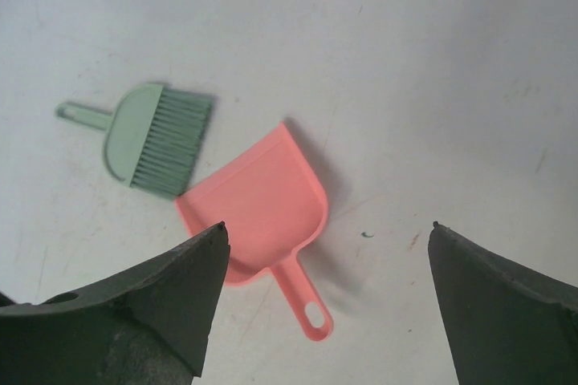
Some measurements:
* **axial distance tip to the brush handle at column 77, row 114:** 10 inches
* **claw tip to the dustpan handle at column 290, row 274 distance:** 7 inches
* **fingertip-to-brush handle at column 77, row 114 lateral offset:** Left 12 inches
* **tool tip to the salmon-pink plastic dustpan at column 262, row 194:** 9 inches
